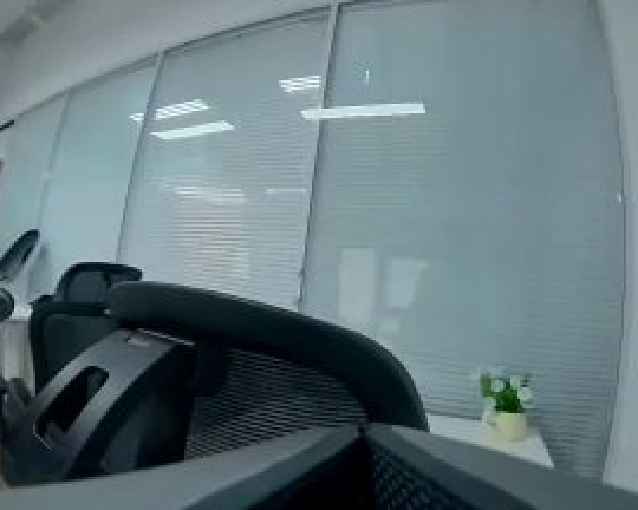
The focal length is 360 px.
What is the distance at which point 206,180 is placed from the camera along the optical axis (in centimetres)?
161.3

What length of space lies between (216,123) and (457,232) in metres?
1.208

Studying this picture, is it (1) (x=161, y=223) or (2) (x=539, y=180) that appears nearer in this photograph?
(2) (x=539, y=180)

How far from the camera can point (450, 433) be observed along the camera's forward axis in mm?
920

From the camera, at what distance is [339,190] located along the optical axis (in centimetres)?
131.9

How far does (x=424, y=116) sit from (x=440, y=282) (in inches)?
23.65

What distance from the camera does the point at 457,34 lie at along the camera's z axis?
1191 millimetres

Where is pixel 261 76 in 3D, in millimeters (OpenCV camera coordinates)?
(-279, -817, 1561)

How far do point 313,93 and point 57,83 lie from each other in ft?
8.247

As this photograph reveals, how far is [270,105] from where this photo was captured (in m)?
1.514

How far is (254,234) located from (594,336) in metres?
1.283

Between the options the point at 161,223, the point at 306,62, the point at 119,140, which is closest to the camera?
the point at 306,62

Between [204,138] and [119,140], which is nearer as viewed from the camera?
[204,138]

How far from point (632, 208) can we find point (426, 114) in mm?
772

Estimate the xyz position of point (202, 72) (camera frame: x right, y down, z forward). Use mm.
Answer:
(-626, -947, 1745)

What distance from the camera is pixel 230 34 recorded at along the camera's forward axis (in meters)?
1.700

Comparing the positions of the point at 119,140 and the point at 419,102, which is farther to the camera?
the point at 119,140

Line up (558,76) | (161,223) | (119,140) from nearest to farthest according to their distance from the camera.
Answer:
(558,76) < (161,223) < (119,140)

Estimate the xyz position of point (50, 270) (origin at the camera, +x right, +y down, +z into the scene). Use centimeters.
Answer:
(-179.9, 10.0, 216.5)

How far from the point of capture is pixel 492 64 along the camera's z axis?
1.121 meters

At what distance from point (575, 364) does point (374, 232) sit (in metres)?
0.796

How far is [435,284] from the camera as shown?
112.9cm

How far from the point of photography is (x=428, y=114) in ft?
3.955
